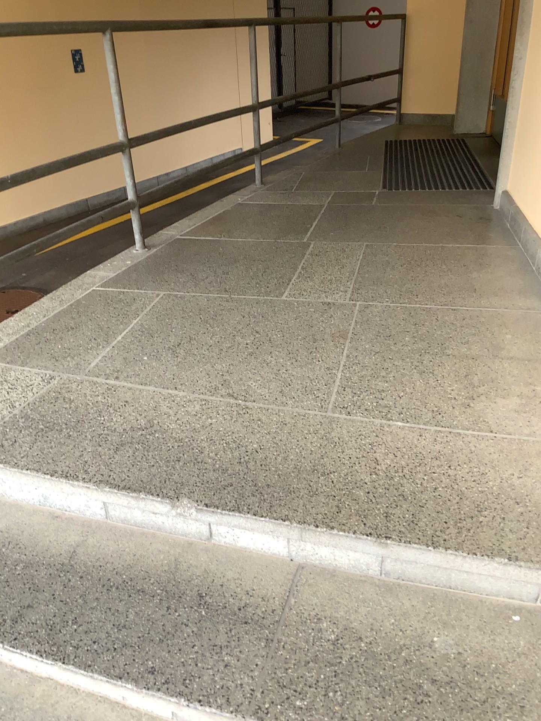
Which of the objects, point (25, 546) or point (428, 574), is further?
point (25, 546)

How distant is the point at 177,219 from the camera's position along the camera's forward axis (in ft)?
10.3

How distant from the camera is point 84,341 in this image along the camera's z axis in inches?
78.5

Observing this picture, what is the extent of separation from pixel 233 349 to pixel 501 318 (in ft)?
2.93

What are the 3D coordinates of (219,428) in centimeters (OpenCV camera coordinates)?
(-13, 19, 151)

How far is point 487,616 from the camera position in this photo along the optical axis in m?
1.17

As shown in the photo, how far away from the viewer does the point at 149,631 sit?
1.17m

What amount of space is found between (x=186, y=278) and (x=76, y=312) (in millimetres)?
473

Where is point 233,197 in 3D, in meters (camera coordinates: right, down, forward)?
(-0.21, -0.91, 3.51)

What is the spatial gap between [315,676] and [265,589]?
0.70 feet

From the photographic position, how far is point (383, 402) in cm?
159

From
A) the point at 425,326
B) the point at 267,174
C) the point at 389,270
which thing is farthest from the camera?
the point at 267,174

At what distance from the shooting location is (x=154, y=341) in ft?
6.45

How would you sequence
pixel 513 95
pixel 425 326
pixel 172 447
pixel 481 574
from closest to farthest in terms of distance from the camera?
pixel 481 574 < pixel 172 447 < pixel 425 326 < pixel 513 95

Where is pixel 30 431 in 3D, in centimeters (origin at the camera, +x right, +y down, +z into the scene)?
(-62, 20, 156)

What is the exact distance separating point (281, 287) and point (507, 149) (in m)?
1.52

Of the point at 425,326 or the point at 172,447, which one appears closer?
the point at 172,447

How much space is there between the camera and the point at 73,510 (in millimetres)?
1470

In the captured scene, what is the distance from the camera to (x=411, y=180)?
378cm

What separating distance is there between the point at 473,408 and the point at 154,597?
898 millimetres

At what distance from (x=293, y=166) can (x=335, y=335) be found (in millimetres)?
2630

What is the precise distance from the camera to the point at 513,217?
2.89 meters

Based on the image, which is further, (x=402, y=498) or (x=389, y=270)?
(x=389, y=270)
